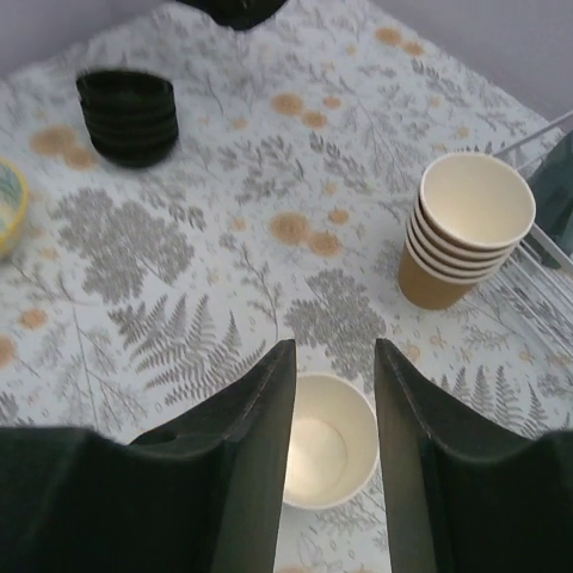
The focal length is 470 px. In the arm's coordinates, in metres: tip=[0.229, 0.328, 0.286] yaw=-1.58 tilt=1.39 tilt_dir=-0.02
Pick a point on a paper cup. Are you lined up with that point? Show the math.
Paper cup: pixel (328, 445)
Where the gripper would land if lowered straight down: (309, 477)
Error right in the image ≈ 0.016 m
Error up in the image ≈ 0.025 m
Image right, in the arm's axes = (cos(yaw), sin(yaw)) = (cos(-1.58), sin(-1.58)) = (-0.009, -1.000)
Image up, in the arm's axes = (-sin(yaw), cos(yaw)) = (1.000, -0.009)
Move = error right × image right + error up × image up = 0.016 × (-0.009, -1.000) + 0.025 × (1.000, -0.009) = (0.025, -0.016) m
New position = tip + move = (0.229, 0.328) + (0.025, -0.016) = (0.254, 0.312) m
Distance to move = √(0.025² + (-0.016)²) = 0.030 m
Lined up (within 0.02 m)? 0.030 ≥ 0.02, so no
